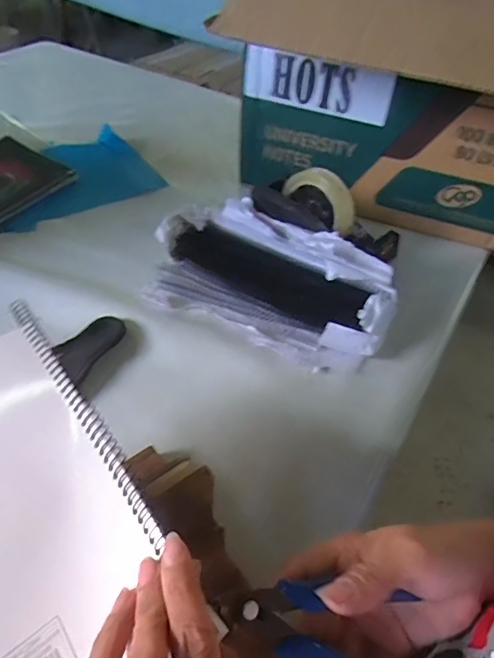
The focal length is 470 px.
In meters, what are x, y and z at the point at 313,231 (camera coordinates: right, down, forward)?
(0.078, -0.115, 0.549)

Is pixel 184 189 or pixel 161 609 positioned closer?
pixel 161 609

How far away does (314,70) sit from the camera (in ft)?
2.019

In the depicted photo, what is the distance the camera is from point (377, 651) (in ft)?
0.858

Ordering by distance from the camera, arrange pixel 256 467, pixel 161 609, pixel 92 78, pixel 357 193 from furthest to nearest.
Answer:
pixel 92 78 → pixel 357 193 → pixel 256 467 → pixel 161 609

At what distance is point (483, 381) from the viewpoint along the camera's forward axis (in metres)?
1.496

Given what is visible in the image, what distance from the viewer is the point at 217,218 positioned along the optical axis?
639 mm

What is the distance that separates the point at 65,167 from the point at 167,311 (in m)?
0.362

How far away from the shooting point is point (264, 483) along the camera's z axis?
45.2cm

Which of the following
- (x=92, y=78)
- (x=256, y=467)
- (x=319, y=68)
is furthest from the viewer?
(x=92, y=78)

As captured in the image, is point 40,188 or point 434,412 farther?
point 434,412

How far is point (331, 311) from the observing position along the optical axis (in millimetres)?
574

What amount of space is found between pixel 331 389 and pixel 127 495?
0.957 ft

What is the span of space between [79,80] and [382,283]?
111.3 centimetres

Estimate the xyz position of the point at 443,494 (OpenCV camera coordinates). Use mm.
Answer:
(535, 451, 1270)

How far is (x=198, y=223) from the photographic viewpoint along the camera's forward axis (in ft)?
2.071

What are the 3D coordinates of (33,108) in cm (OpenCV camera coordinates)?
(-60.4, -62.4, 131.9)

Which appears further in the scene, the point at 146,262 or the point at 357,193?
the point at 357,193

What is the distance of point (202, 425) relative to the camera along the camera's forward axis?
484 millimetres

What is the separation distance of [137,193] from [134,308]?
0.286 metres

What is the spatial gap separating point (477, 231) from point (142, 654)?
0.677m

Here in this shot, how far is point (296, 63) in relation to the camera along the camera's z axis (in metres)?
0.619

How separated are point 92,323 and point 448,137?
19.95 inches
